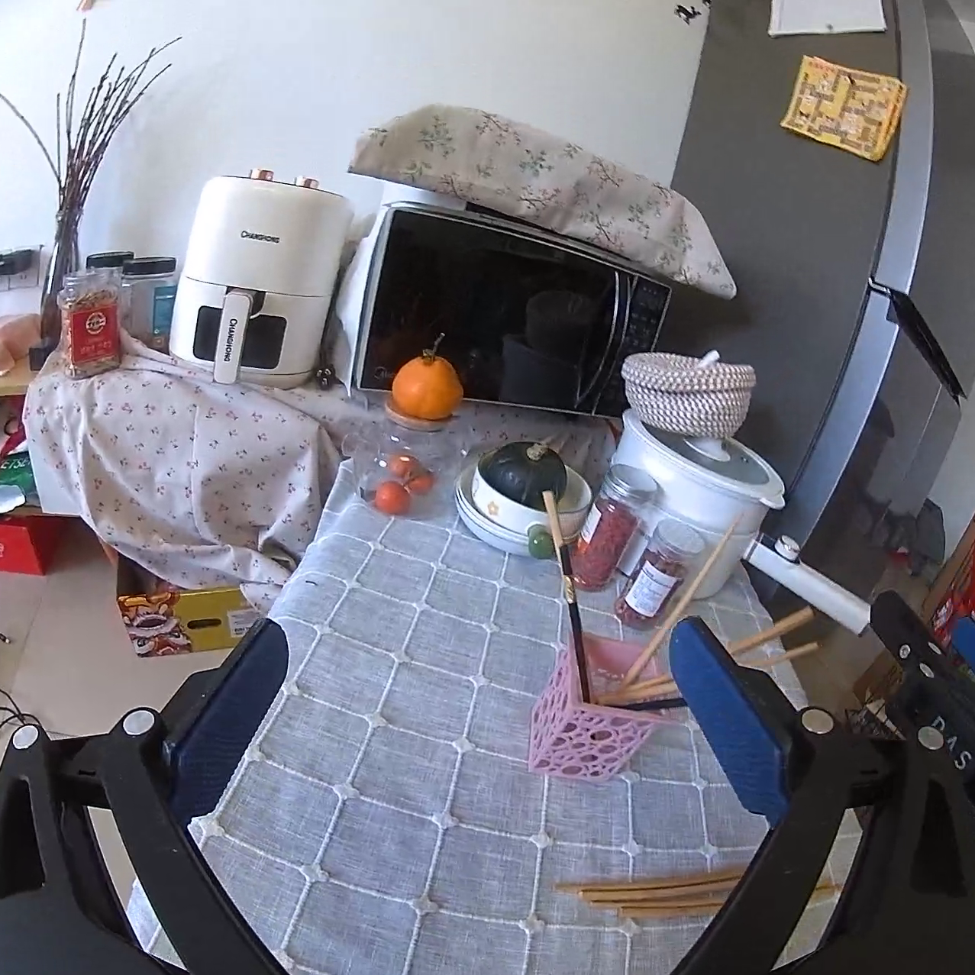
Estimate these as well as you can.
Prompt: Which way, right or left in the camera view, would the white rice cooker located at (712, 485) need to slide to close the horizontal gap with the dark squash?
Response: left

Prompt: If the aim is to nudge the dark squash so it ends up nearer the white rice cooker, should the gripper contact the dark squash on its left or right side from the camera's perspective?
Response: left

